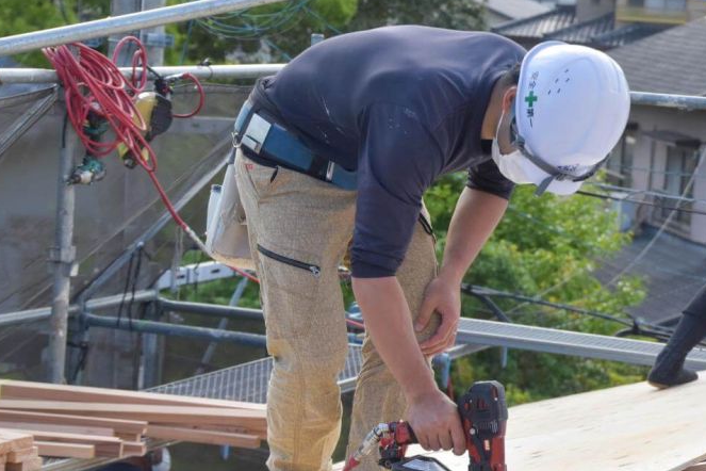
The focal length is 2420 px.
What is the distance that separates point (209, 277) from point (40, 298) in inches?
112

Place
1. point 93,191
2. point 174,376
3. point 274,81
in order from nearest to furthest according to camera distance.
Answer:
1. point 274,81
2. point 93,191
3. point 174,376

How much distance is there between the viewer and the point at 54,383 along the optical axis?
32.8 ft

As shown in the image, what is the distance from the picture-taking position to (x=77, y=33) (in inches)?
317

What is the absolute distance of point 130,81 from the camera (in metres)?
10.3

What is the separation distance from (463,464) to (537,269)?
29.4 m

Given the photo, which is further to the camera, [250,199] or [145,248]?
[145,248]

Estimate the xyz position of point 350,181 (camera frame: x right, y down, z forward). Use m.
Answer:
(-0.01, -0.13, 5.96)

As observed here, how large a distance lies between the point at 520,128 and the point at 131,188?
22.8ft

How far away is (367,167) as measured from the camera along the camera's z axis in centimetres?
505

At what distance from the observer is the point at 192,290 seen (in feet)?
77.9

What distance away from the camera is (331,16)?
1526 inches

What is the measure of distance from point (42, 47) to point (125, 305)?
18.1 feet

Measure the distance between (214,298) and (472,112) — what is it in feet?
72.7

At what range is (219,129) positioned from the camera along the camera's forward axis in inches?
484

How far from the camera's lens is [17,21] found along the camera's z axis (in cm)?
3537

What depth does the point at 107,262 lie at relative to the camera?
13.0m

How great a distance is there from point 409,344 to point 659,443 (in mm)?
1786

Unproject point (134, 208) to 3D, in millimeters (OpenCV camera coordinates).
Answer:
(-1095, -136, 12161)

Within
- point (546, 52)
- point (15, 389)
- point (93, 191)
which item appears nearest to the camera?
point (546, 52)

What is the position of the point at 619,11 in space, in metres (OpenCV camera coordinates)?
(8.05, -6.78, 72.96)

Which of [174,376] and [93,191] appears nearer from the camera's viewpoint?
[93,191]

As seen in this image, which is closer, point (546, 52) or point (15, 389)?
point (546, 52)
